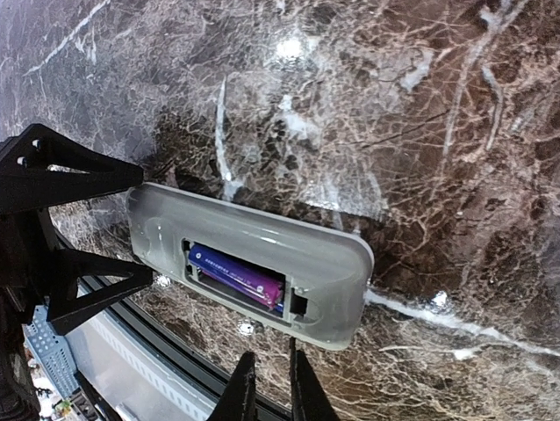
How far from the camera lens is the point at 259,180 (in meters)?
0.12

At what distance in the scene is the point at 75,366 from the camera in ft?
1.86

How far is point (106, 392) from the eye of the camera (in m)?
0.47

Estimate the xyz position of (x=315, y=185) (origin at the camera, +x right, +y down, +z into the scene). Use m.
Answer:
(0.013, -0.010, 0.112)

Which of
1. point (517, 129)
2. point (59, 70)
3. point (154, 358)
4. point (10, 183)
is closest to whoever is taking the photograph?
point (517, 129)

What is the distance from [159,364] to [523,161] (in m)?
0.30

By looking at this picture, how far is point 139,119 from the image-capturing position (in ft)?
0.50

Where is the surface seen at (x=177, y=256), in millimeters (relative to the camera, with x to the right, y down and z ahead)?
(-47, 21, 131)

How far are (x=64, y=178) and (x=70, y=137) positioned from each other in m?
0.13

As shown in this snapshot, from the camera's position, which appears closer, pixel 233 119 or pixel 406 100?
pixel 406 100

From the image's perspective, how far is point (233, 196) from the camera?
133mm

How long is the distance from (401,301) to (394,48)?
0.09 m

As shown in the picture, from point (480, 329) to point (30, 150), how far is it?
222 mm

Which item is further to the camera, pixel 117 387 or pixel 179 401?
pixel 117 387

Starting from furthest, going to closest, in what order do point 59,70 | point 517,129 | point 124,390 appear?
point 124,390, point 59,70, point 517,129

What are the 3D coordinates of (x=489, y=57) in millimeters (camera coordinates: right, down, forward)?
(64, -46, 68)

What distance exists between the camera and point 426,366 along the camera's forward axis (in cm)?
10.9

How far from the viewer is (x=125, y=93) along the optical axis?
0.15 metres

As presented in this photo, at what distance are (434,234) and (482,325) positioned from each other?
1.72 inches

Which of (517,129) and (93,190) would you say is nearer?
(517,129)

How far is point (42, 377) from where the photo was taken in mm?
2253

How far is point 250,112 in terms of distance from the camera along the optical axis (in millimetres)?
116

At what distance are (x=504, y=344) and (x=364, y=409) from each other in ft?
0.27
